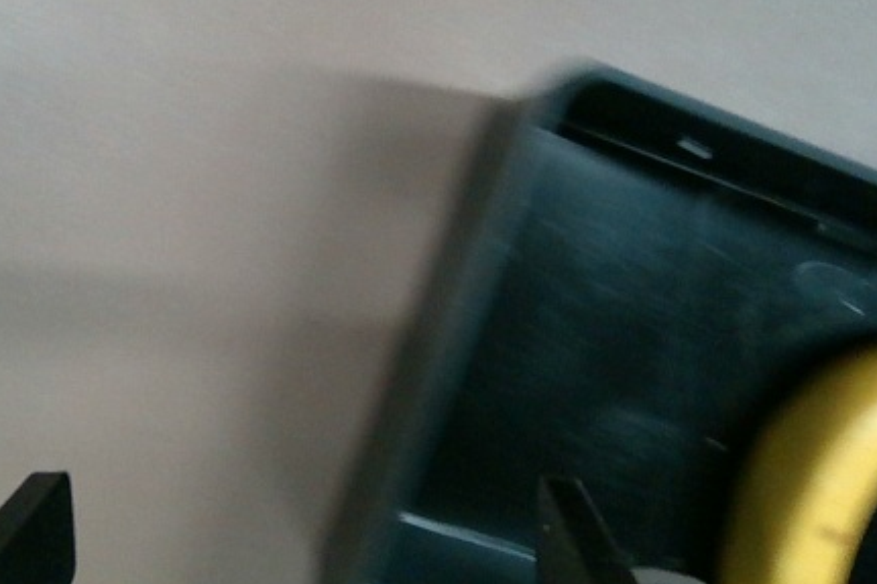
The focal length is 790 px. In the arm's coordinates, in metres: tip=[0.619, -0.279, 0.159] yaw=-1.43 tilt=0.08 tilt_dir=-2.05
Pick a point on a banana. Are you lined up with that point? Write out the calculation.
Banana: at (847, 434)
Spot straight below the gripper: (304, 320)
Gap right in the picture ≈ 0.213 m
Gap up in the picture ≈ -0.045 m
Picture right, in the arm's axes = (cos(yaw), sin(yaw)) = (cos(-1.43), sin(-1.43)) = (0.140, -0.990)
Picture up, in the arm's axes = (-sin(yaw), cos(yaw)) = (0.990, 0.140)
Move = gap right · picture right + gap up · picture up = 0.213 · (0.140, -0.990) + (-0.045) · (0.990, 0.140) = (-0.015, -0.217) m
New position = tip + move = (0.619, -0.279) + (-0.015, -0.217) = (0.604, -0.496) m
Length of the move = √((-0.015)² + (-0.217)²) = 0.218 m
Lined up (within 0.02 m)? 0.218 ≥ 0.02, so no
